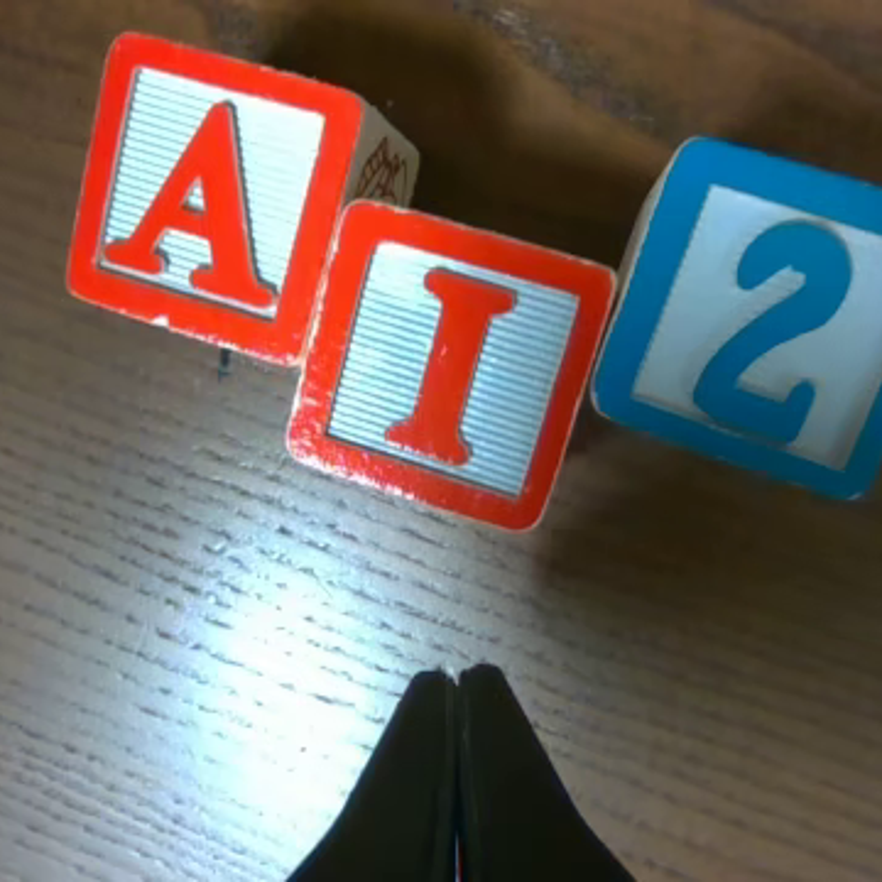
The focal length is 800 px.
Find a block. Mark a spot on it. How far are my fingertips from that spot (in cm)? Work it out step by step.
Where the fingertips would meet: at (444, 729), depth ≈ 9.5 cm
Block: at (792, 268), depth ≈ 7.8 cm
Ahead = object depth - fingertip depth = 7.8 - 9.5 = -1.7 cm
Right of the fingertips ≈ 3.4 cm
Down from the fingertips ≈ -5.1 cm
Straight-line distance = √(ahead² + right² + down²) = √((-1.7)² + 3.4² + (-5.1)²) = 6.4 cm
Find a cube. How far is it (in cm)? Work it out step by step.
Pixel: (461, 314)
Edges: (406, 495), (485, 232)
Size in pixels = √((485 - 406)² + (495 - 232)²) = 275 px
Physical size ≈ 2.9 cm
Distance from the camera = focal length · physical size / size in pixels = 800 · 2.9 / 275 = 8.4 cm
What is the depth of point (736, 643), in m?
0.115
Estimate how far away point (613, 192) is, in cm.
10.8
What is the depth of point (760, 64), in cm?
10.2
